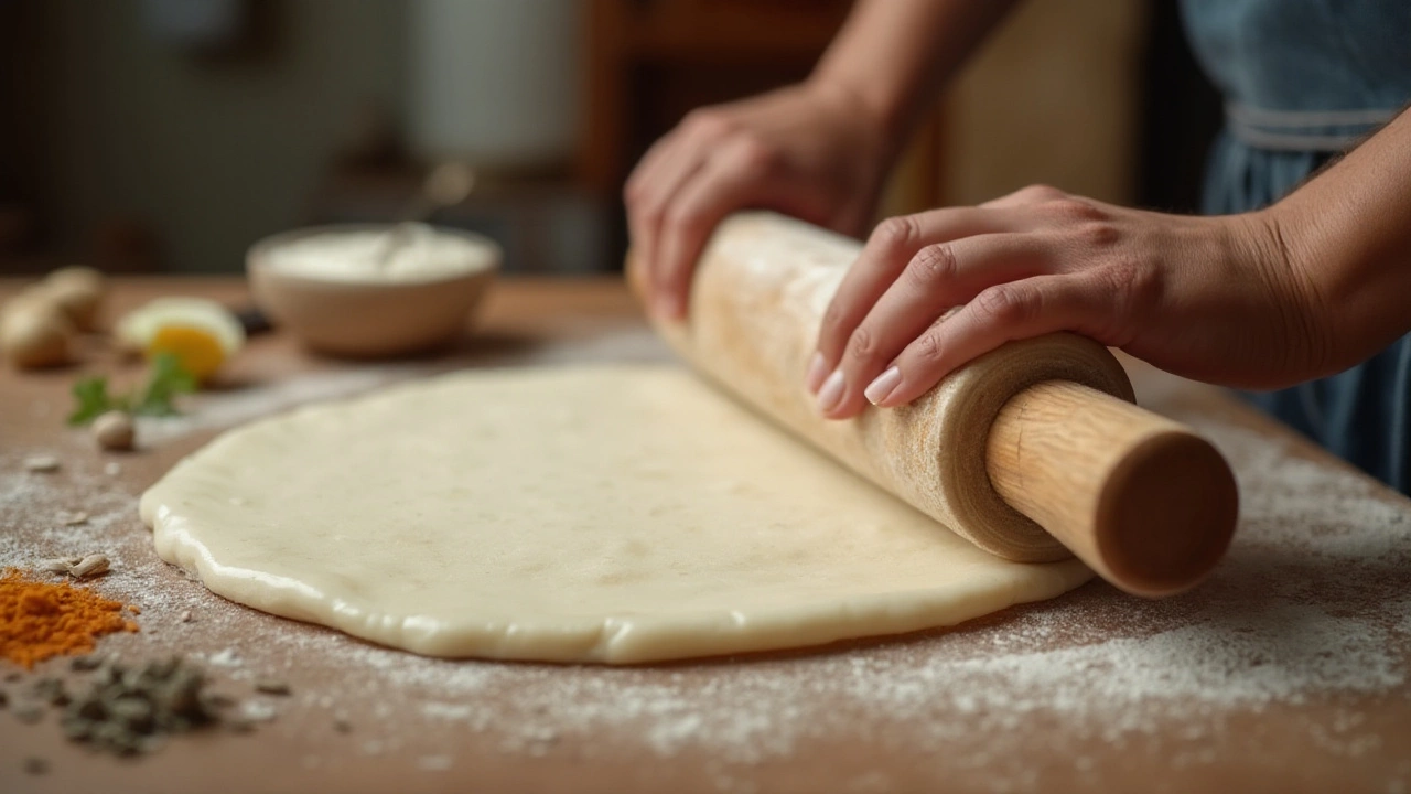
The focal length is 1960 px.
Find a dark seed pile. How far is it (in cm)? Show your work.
Position in the image: (135, 705)
Edge pixels: (36, 695), (226, 698)
Apparent size = √((226 − 36)² + (698 − 695)²) = 190 px
True size ≈ 6.2 cm
Depth = focal length × true size ÷ apparent size = 1960 × 6.2 ÷ 190 = 64.0 cm
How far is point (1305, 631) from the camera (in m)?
0.709
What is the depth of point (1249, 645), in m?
0.697
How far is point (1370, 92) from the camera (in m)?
0.851
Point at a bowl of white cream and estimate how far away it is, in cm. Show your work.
Position in the image: (372, 286)
Edge pixels: (250, 286), (493, 277)
Apparent size = √((493 − 250)² + (286 − 277)²) = 243 px
True size ≈ 12.9 cm
Depth = focal length × true size ÷ apparent size = 1960 × 12.9 ÷ 243 = 104.0 cm
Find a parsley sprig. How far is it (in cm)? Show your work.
Position in the image: (139, 398)
Edge pixels: (69, 415), (195, 377)
Apparent size = √((195 − 69)² + (415 − 377)²) = 132 px
True size ≈ 6.3 cm
Depth = focal length × true size ÷ apparent size = 1960 × 6.3 ÷ 132 = 93.5 cm
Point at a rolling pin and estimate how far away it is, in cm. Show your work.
Position in the image: (976, 424)
Edge pixels: (628, 259), (1225, 547)
Apparent size = √((1225 − 628)² + (547 − 259)²) = 663 px
True size ≈ 24.3 cm
Depth = focal length × true size ÷ apparent size = 1960 × 24.3 ÷ 663 = 71.8 cm
